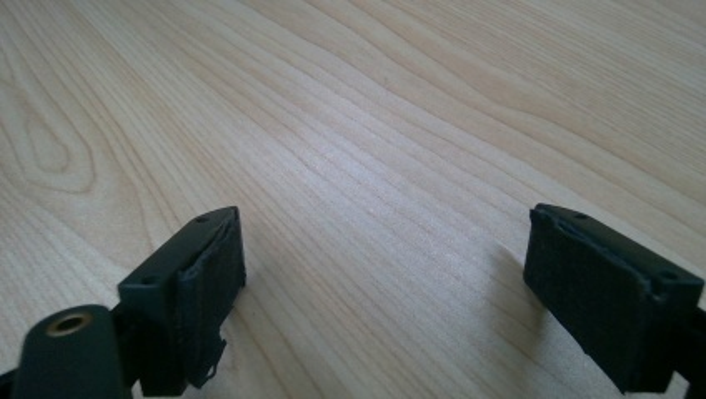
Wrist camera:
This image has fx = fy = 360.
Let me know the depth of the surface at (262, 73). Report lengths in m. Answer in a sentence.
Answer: The surface at (262, 73) appears at a camera distance of 0.142 m.
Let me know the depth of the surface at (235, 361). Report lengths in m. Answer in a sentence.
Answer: The surface at (235, 361) appears at a camera distance of 0.092 m.
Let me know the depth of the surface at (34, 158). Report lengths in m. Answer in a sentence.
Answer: The surface at (34, 158) appears at a camera distance of 0.121 m.
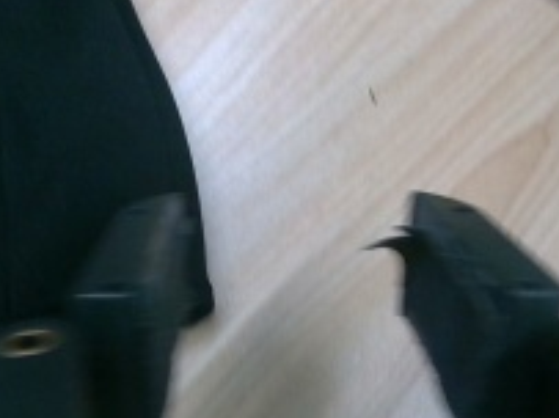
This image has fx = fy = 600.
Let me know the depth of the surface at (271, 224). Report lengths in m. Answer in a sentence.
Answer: The surface at (271, 224) appears at a camera distance of 0.143 m.
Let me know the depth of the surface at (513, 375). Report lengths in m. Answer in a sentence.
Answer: The surface at (513, 375) appears at a camera distance of 0.077 m.
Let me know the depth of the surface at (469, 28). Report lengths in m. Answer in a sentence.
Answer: The surface at (469, 28) appears at a camera distance of 0.177 m.
